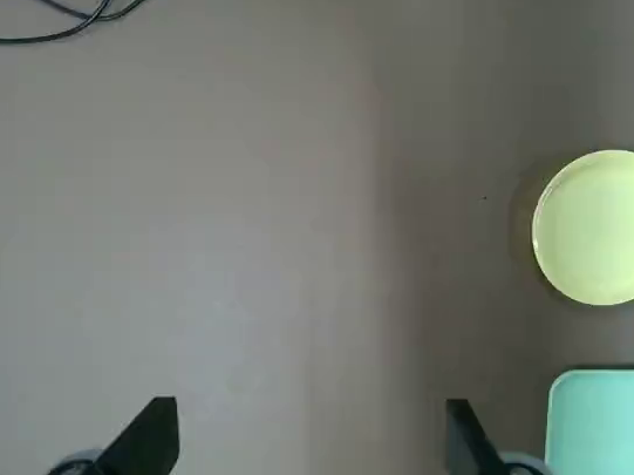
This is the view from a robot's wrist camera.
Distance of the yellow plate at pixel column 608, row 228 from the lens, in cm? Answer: Around 54.0 centimetres.
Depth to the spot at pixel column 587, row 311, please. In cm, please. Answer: The spot at pixel column 587, row 311 sits about 55.0 centimetres away.
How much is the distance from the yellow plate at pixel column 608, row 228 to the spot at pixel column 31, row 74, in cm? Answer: Somewhere around 71.3 centimetres.
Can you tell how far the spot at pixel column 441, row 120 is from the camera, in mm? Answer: 541 millimetres.
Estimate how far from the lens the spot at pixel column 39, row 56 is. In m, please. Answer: Around 0.549 metres.
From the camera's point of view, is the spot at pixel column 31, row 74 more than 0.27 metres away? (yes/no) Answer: yes
